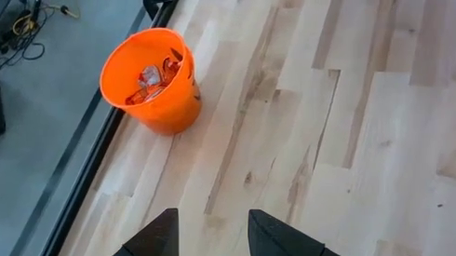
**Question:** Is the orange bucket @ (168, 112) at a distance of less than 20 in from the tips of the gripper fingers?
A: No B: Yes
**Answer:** B: Yes

